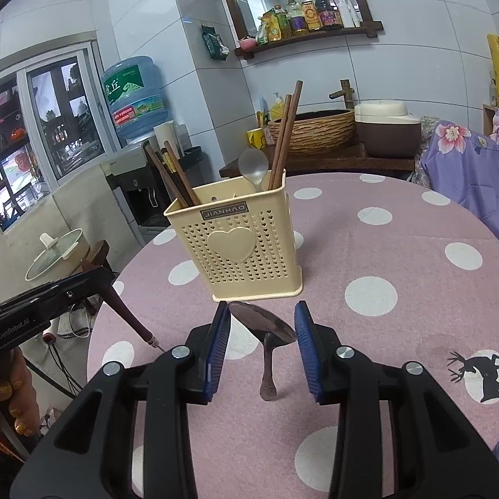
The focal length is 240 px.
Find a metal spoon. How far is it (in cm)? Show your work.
Position in the image: (252, 160)
Endpoints: (238, 165), (266, 173)
Size in the image = sqrt((266 - 238)^2 + (173 - 165)^2) = 29 px
Physical size: about 3.5 cm
Depth = focal length * physical size / size in the image = 240 * 3.5 / 29 = 29.0 cm
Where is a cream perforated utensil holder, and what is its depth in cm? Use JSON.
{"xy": [237, 238], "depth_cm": 26.6}
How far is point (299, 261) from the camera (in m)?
0.371
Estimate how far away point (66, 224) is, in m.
0.794
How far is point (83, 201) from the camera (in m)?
0.864
